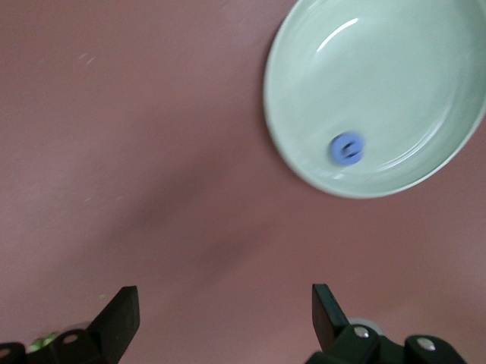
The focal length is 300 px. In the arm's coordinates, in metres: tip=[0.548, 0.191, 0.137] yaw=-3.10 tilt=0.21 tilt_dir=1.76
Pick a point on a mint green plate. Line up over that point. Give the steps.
Mint green plate: pixel (426, 69)
Spot straight below the gripper: (227, 198)
Offset right in the picture ≈ 0.184 m
Offset up in the picture ≈ 0.120 m
Picture right, in the arm's axes = (cos(yaw), sin(yaw)) = (cos(-3.10), sin(-3.10)) = (-0.999, -0.042)
Picture up, in the arm's axes = (-sin(yaw), cos(yaw)) = (0.042, -0.999)
Move = offset right * picture right + offset up * picture up = 0.184 * (-0.999, -0.042) + 0.120 * (0.042, -0.999) = (-0.179, -0.128) m
Goal = tip + move = (0.548, 0.191) + (-0.179, -0.128) = (0.369, 0.063) m
Length of the move = sqrt((-0.179)^2 + (-0.128)^2) = 0.220 m
Lined up to begin with (within 0.02 m)? 0.220 >= 0.02, so no
